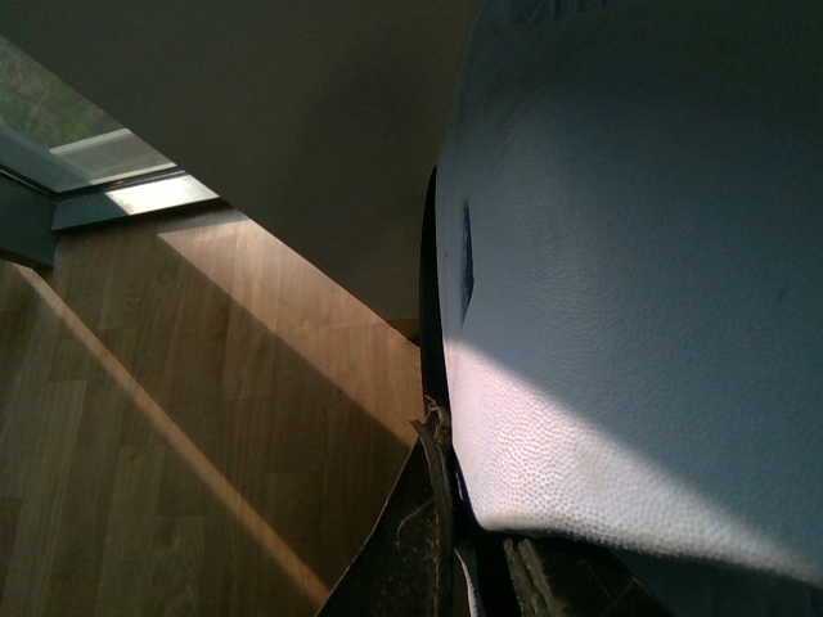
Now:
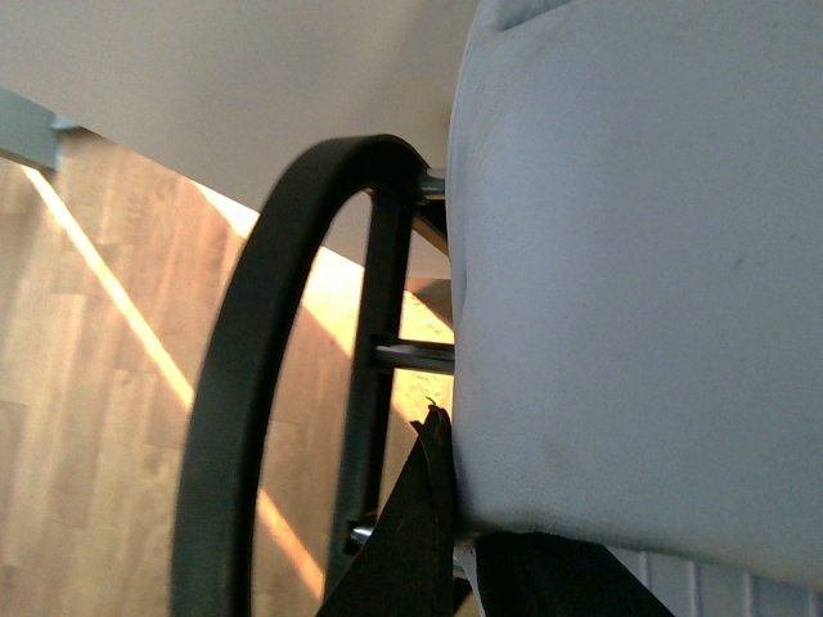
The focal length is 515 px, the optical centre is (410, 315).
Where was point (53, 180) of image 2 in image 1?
[50, 277]
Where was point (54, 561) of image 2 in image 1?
out of view
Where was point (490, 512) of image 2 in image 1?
on the gripper
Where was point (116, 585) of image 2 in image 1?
out of view
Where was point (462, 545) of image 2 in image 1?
on the gripper
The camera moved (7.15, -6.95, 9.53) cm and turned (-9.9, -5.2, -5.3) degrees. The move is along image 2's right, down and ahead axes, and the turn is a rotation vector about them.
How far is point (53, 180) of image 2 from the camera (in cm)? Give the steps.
In image 1: (50, 277)
Lens distortion: small
Corrected for the turn = (50, 277) rotated by (9.9, 5.2, 5.3) degrees = (114, 160)
Parallax in x = 114 − 53 = 61 px
Pixels from centre = 114 − 410 = -296 px
Depth = (focal length × move right − pixels from centre × move ahead) ÷ parallax = (515 × 7.15 − (-296) × 9.53) ÷ 61 = (3682.25 − (-2820.88)) ÷ 61 = 6503.13 ÷ 61 = 106.6 cm
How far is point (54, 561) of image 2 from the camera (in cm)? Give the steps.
In image 1: out of view, so can't triangulate
Estimated depth ≈ 90.6 cm
